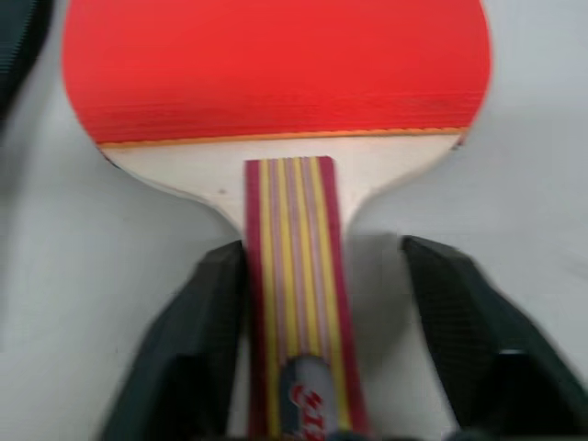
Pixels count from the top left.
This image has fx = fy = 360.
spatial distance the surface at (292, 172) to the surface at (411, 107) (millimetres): 41
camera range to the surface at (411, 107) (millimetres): 107
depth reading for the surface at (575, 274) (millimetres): 107
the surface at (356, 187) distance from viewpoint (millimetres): 101
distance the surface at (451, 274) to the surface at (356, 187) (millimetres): 36
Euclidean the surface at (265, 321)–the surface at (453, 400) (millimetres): 44
